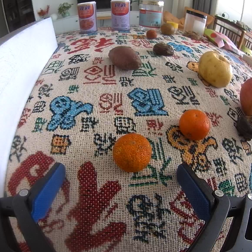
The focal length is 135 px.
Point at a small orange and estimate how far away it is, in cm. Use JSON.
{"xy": [132, 152], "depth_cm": 9.7}
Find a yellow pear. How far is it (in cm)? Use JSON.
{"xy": [215, 69], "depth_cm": 15.9}
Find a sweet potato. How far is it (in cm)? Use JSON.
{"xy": [125, 57], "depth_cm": 18.0}
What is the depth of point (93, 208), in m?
0.092
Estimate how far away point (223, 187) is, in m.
0.093
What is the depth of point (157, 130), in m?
0.136
